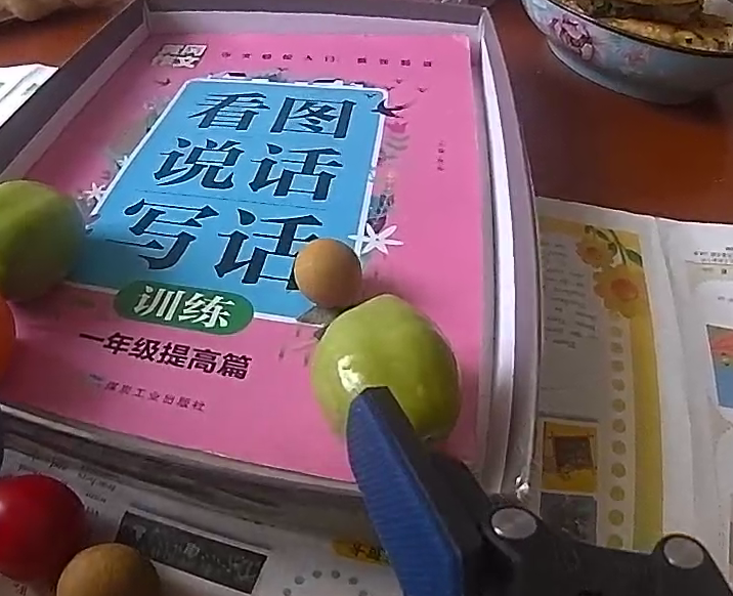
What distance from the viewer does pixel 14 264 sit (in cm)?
18.8

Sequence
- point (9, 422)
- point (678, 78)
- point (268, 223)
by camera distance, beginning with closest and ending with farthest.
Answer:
1. point (9, 422)
2. point (268, 223)
3. point (678, 78)

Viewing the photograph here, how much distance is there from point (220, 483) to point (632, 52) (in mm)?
317

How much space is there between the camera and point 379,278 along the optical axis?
23.2 centimetres

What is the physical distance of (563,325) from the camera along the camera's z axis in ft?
0.773

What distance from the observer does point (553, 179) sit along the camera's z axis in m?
0.300

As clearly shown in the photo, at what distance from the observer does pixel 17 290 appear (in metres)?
0.193

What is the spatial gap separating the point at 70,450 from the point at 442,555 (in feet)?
0.391

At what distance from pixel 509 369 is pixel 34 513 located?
0.476 feet

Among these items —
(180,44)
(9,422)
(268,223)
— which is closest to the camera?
(9,422)

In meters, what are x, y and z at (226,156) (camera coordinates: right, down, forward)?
(-0.064, -0.066, 0.281)

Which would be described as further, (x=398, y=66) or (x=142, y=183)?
(x=398, y=66)

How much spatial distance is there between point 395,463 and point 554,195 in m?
0.220

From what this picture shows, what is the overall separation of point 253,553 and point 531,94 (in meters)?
0.298

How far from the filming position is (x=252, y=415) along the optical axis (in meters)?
0.189

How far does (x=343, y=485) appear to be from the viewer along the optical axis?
0.142 m

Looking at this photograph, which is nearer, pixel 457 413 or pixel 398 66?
pixel 457 413

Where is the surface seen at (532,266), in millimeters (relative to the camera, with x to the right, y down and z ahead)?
(54, -9, 198)

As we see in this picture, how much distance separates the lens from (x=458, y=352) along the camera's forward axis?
21.1 cm

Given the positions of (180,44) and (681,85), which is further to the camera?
(180,44)

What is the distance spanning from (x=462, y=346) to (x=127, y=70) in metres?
0.266

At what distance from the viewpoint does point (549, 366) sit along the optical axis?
22.2 centimetres

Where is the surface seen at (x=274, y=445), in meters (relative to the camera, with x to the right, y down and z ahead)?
(-0.026, 0.044, 0.183)
